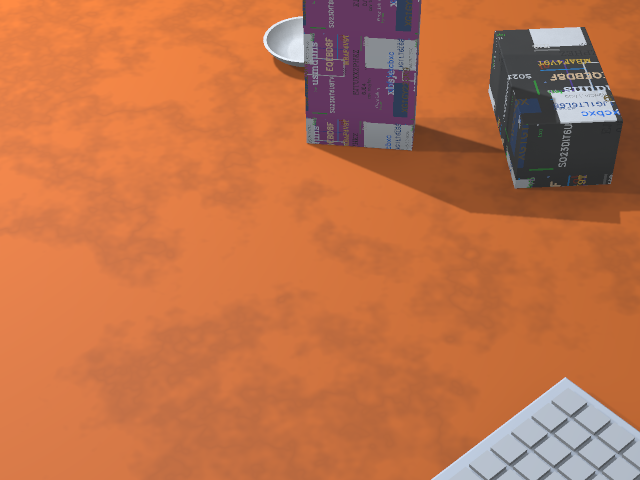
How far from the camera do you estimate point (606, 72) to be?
1051 millimetres

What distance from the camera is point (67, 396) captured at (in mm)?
780

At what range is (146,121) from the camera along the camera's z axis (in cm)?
100.7

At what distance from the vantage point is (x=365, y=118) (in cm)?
95.4

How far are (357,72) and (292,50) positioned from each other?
0.552 feet

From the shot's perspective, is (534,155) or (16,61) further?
(16,61)

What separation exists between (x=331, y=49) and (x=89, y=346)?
0.979 feet

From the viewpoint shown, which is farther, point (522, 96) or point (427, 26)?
point (427, 26)

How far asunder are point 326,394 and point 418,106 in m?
0.335

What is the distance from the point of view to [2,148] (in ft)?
3.221

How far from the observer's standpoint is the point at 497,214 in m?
0.910

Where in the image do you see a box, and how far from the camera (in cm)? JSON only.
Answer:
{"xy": [553, 108], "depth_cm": 90.3}

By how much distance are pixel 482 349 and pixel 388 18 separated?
0.265 m

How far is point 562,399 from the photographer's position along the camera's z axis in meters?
0.749

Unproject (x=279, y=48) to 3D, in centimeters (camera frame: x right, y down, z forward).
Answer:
(-3.8, -17.7, 107.9)

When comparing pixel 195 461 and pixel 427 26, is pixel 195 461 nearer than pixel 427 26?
Yes

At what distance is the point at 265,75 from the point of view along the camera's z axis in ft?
3.464

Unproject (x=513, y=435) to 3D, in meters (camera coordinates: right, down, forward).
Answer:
(0.121, 0.123, 0.731)
